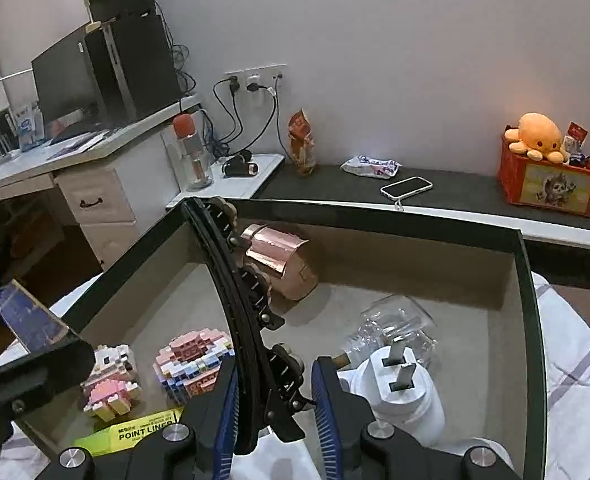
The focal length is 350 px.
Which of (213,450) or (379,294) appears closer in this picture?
(213,450)

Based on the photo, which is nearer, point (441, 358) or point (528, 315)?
point (528, 315)

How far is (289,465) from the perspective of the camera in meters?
0.128

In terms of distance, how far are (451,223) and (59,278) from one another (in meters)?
2.034

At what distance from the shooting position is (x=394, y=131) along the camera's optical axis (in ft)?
3.606

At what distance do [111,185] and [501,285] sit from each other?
967 millimetres

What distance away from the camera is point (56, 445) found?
0.515 ft

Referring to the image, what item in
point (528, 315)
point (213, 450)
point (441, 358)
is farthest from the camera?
point (441, 358)

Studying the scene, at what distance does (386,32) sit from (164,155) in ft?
2.685

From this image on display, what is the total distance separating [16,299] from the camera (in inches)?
4.89

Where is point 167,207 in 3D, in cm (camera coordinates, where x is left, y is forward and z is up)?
(41.5, 107.8, 11.2)

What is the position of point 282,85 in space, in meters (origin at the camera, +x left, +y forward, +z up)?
(0.038, 1.120, 0.540)

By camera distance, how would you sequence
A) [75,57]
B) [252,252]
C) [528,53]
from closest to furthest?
[252,252] < [528,53] < [75,57]

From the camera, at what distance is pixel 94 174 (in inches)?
34.27

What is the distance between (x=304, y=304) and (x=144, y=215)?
0.890 metres

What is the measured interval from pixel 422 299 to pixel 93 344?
236 millimetres

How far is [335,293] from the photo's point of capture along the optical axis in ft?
0.811

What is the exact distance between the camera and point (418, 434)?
0.409ft

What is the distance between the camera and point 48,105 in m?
1.215

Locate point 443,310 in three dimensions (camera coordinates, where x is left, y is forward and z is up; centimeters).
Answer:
(-10.2, 21.8, -4.6)

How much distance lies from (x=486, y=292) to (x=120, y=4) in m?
1.207

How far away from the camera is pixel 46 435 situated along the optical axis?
160 mm

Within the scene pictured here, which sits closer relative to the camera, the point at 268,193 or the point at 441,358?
the point at 441,358
